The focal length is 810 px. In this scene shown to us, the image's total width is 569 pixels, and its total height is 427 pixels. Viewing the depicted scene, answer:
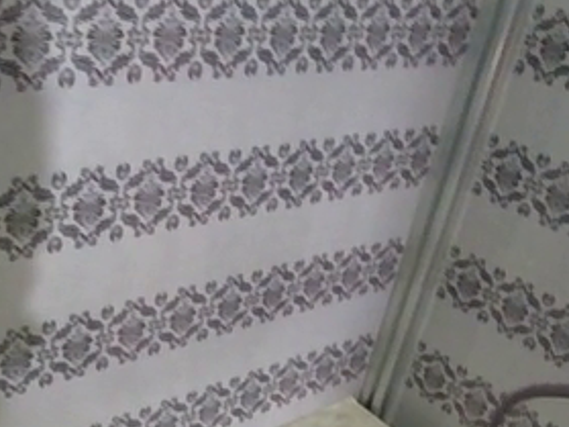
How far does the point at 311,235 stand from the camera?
854 millimetres

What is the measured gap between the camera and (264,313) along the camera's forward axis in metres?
0.858

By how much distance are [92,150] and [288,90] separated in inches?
7.97

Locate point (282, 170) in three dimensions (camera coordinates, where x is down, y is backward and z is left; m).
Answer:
(-0.039, -0.781, 0.004)

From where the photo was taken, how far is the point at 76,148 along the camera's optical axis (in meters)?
0.606

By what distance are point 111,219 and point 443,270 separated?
46.8 centimetres

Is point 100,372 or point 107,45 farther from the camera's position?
point 100,372

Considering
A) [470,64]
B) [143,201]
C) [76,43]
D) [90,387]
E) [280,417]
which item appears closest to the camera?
[76,43]

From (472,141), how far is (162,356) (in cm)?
40.9

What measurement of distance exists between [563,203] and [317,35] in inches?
12.72

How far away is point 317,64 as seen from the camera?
75.3cm

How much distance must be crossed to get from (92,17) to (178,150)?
144mm

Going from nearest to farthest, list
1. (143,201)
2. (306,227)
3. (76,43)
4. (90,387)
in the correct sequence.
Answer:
(76,43) < (143,201) < (90,387) < (306,227)

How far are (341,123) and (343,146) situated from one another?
2.6 cm

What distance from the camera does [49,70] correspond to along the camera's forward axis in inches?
22.24

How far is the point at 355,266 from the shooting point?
3.063 feet

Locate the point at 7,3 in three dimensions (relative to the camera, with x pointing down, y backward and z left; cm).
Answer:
(-13.9, -52.2, 18.2)

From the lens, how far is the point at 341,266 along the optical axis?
0.915m

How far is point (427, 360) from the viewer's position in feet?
3.355

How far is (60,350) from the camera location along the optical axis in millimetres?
676

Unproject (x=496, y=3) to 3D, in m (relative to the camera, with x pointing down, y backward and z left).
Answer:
(-0.208, -0.879, -0.208)

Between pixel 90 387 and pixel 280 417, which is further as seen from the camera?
pixel 280 417

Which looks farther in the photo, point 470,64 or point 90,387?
point 470,64
